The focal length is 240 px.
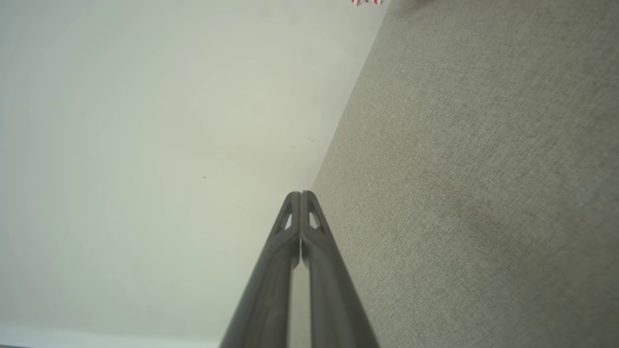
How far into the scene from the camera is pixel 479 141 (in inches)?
6.21

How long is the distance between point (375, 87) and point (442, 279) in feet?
0.863

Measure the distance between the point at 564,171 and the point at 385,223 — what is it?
135 mm

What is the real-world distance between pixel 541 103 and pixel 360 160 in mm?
198

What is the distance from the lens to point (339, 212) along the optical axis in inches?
13.07

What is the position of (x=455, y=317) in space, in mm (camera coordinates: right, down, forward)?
(94, 82, 150)

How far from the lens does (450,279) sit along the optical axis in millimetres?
157

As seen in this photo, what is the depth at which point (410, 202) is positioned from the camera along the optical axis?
0.205 m

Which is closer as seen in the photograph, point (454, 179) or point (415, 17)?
point (454, 179)

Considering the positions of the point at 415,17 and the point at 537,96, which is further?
the point at 415,17

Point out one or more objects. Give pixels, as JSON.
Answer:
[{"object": "garment", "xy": [361, 0]}]

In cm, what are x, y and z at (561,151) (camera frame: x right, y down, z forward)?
(13.0, -2.0, 11.6)

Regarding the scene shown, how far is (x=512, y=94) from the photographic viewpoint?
0.143 metres

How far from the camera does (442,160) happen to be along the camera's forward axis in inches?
7.21

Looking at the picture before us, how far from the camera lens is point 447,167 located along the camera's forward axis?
178 millimetres

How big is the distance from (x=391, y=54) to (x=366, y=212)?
0.211m

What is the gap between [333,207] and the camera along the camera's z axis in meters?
0.356

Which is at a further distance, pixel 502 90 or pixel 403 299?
pixel 403 299
